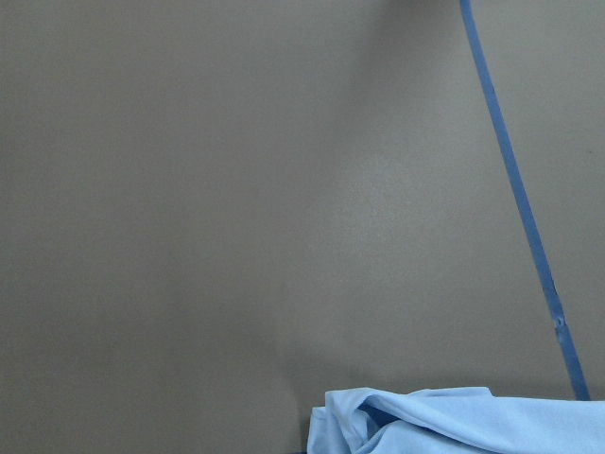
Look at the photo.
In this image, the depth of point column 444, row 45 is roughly 352 millimetres.
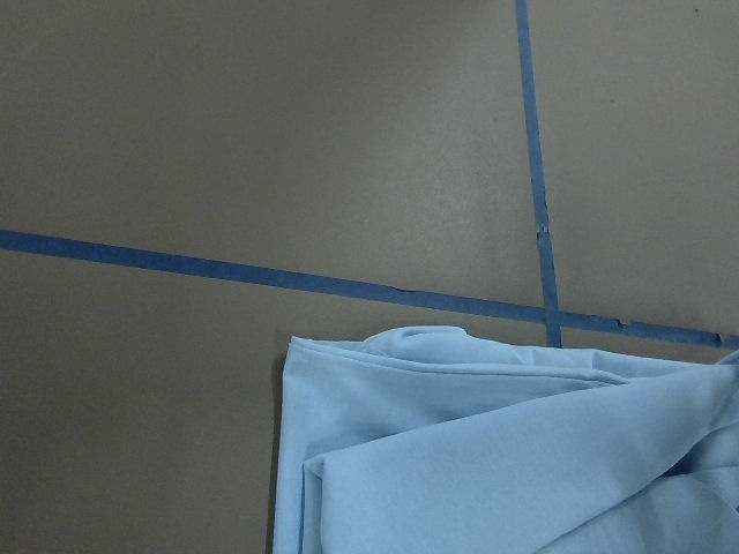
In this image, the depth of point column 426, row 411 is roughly 283 millimetres.
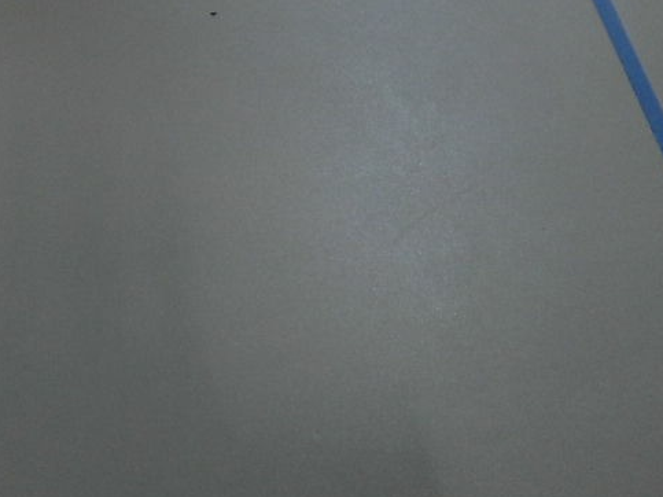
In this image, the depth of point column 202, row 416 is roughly 258 millimetres.
